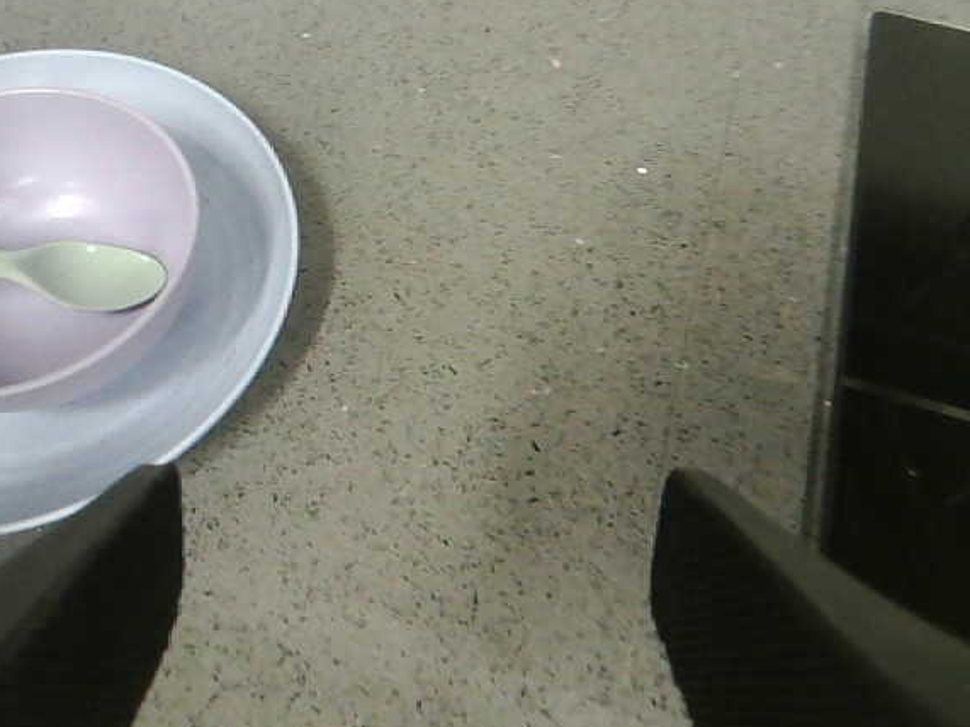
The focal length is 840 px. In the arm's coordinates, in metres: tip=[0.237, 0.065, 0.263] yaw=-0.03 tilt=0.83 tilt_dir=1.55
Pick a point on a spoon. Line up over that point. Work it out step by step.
Spoon: pixel (80, 276)
Going straight down, the gripper lands at: (419, 645)
Gap right in the picture ~ -0.136 m
Gap up in the picture ~ 0.134 m
Picture right, in the arm's axes = (cos(yaw), sin(yaw)) = (cos(-0.03), sin(-0.03)) = (1.000, -0.030)
Picture up, in the arm's axes = (-sin(yaw), cos(yaw)) = (0.030, 1.000)
Move = gap right * picture right + gap up * picture up = -0.136 * (1.000, -0.030) + 0.134 * (0.030, 1.000) = (-0.132, 0.138) m
Goal = tip + move = (0.237, 0.065) + (-0.132, 0.138) = (0.105, 0.203) m
Distance to move = sqrt((-0.132)**2 + 0.138**2) = 0.191 m
Lined up to begin with (within 0.02 m)? 0.191 >= 0.02, so no
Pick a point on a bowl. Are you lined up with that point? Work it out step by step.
Bowl: pixel (43, 165)
Going straight down, the gripper lands at: (419, 645)
Gap right in the picture ~ -0.161 m
Gap up in the picture ~ 0.184 m
Picture right, in the arm's axes = (cos(yaw), sin(yaw)) = (cos(-0.03), sin(-0.03)) = (1.000, -0.030)
Picture up, in the arm's axes = (-sin(yaw), cos(yaw)) = (0.030, 1.000)
Move = gap right * picture right + gap up * picture up = -0.161 * (1.000, -0.030) + 0.184 * (0.030, 1.000) = (-0.155, 0.189) m
Goal = tip + move = (0.237, 0.065) + (-0.155, 0.189) = (0.082, 0.254) m
Distance to move = sqrt((-0.155)**2 + 0.189**2) = 0.244 m
Lined up (within 0.02 m)? 0.244 >= 0.02, so no
